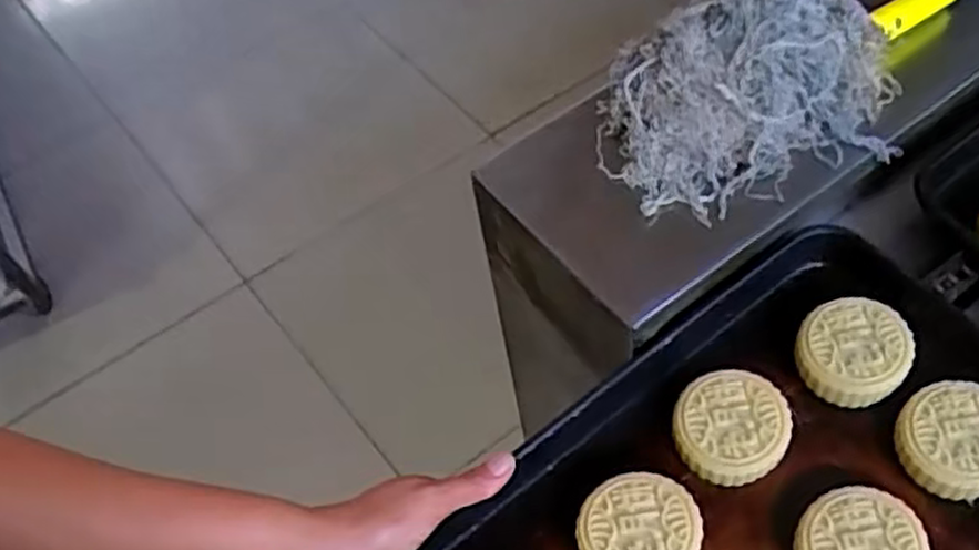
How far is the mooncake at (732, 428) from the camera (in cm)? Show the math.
Endpoints: (671, 427), (793, 427)
True span ≈ 7.7 cm
Span in pixels = 793 - 671 = 122 px
Focal length ≈ 860 px
Distance = focal length * true span / span in pixels = 860 * 7.7 / 122 = 54.3 cm
